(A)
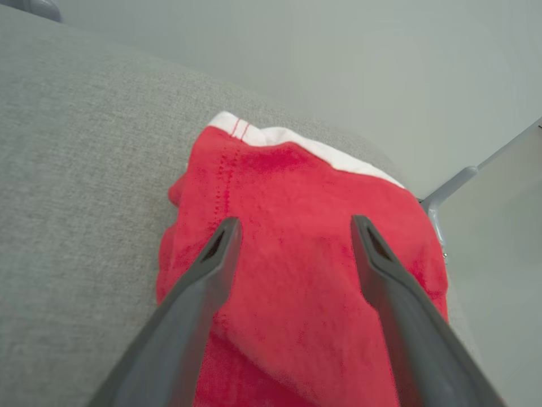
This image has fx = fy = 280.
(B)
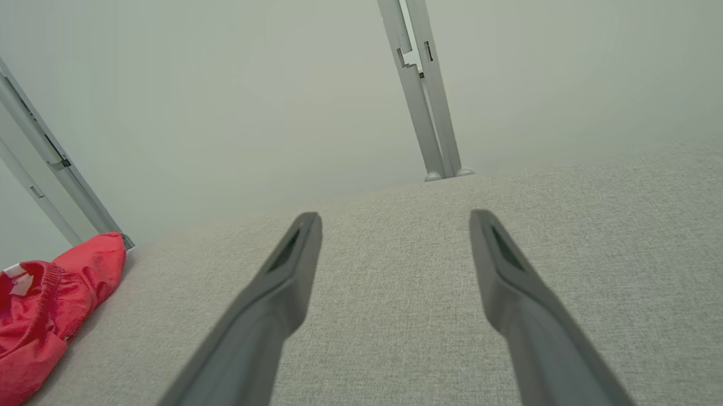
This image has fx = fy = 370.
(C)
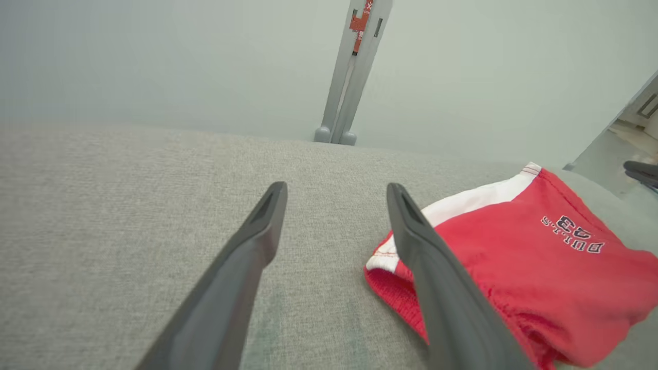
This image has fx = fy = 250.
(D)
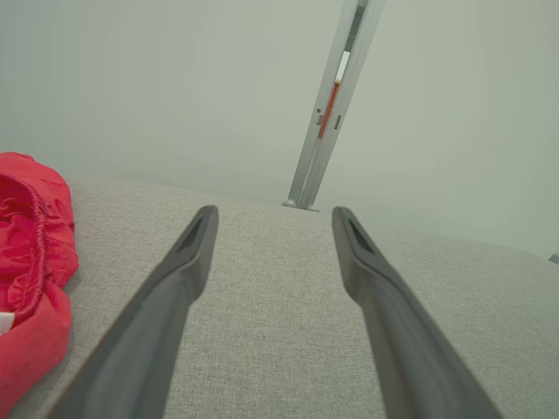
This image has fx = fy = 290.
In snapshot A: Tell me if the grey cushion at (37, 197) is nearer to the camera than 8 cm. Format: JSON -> {"value": false}
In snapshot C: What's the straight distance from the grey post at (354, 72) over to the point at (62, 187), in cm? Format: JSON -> {"value_cm": 52.0}
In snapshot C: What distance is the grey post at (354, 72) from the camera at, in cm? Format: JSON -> {"value_cm": 56.1}
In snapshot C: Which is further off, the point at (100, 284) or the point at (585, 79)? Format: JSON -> {"value": "point at (585, 79)"}
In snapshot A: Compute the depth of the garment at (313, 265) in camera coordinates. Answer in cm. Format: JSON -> {"value_cm": 14.0}
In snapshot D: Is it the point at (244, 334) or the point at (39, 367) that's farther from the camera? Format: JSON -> {"value": "point at (244, 334)"}
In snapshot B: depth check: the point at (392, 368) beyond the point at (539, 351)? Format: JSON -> {"value": true}
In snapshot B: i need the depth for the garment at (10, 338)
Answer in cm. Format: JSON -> {"value_cm": 40.7}
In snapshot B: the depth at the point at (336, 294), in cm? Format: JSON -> {"value_cm": 33.7}
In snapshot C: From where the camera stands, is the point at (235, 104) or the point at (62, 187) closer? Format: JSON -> {"value": "point at (62, 187)"}
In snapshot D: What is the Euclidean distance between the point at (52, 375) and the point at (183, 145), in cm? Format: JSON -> {"value_cm": 60.9}
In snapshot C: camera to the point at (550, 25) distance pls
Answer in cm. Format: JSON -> {"value_cm": 56.3}
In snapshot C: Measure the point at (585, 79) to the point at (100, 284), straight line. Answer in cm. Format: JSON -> {"value_cm": 107.2}
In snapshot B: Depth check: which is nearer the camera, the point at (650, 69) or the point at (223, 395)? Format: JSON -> {"value": "point at (223, 395)"}
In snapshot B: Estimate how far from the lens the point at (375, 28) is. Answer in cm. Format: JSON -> {"value_cm": 68.1}
